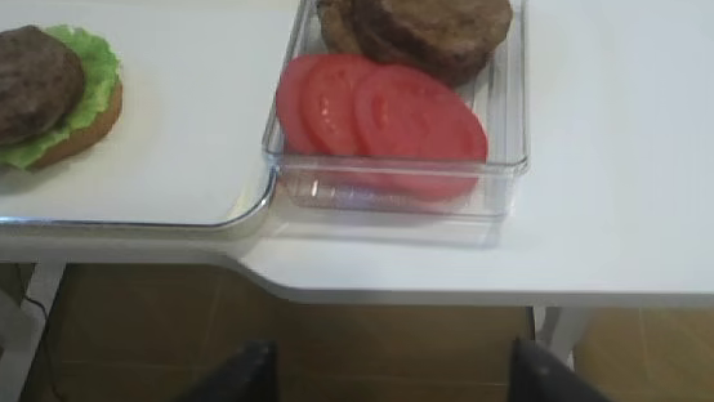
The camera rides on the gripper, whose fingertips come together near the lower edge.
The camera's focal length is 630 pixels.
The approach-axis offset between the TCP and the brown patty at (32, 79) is 26.8 cm.
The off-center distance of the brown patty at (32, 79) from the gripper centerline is 20.3 cm left.
